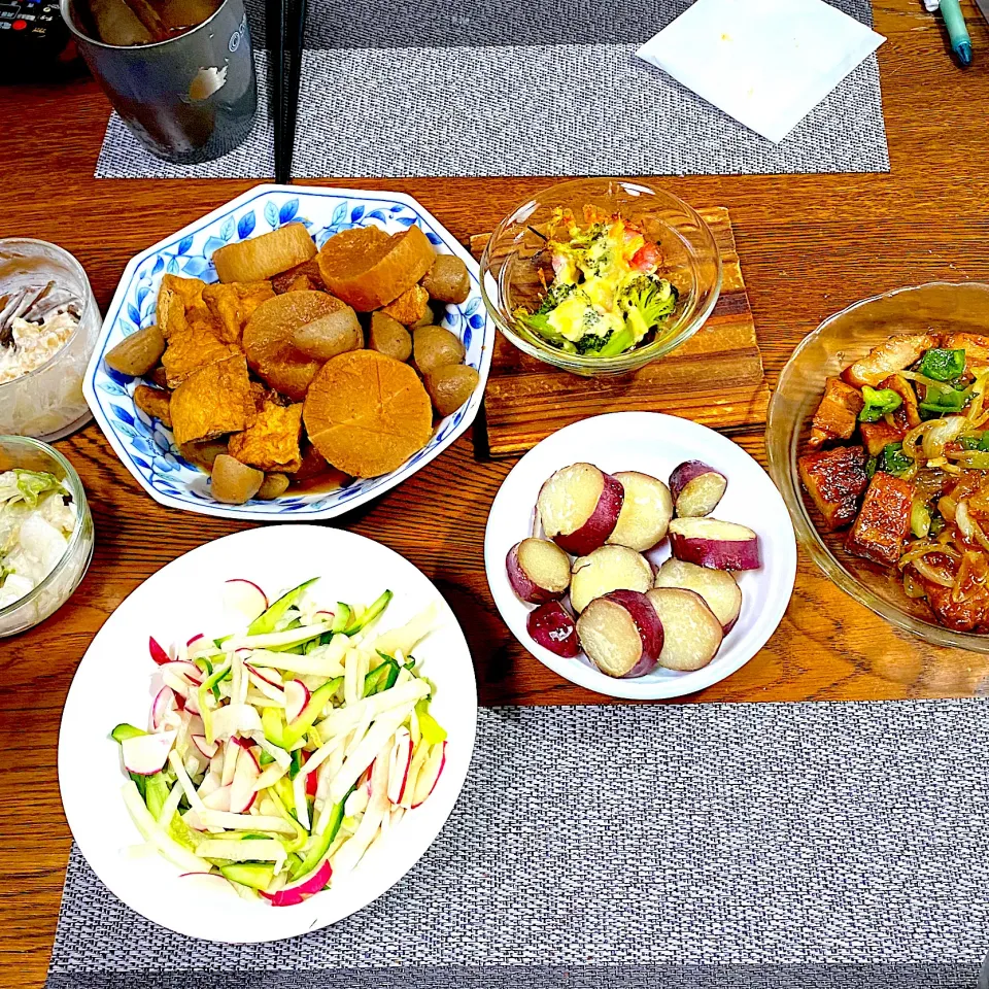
In this image, is the blue and white floral plate at (197, 263) narrower than 90 mm? Return JSON.
Answer:
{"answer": false}
Could you tell me the width of the food serving dish at (207, 612), in mm? No need to be exact. Return JSON.
Answer:
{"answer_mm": 202}
Let's figure out how wide the clear glass bowl at (634, 207) is. (Unit: mm) No need to be exact. Return JSON.
Answer:
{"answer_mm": 130}
